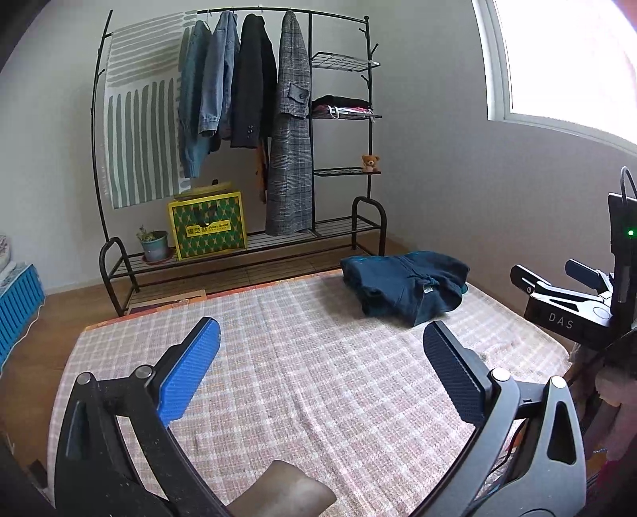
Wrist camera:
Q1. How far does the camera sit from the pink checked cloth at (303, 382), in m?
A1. 0.375

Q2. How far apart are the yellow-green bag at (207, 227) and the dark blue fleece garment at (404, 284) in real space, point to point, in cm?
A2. 83.2

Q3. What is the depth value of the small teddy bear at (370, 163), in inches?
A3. 48.6

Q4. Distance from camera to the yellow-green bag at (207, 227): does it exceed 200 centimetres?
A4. Nope.

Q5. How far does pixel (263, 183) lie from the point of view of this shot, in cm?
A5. 101.4

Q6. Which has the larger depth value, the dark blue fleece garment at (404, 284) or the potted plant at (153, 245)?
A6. potted plant

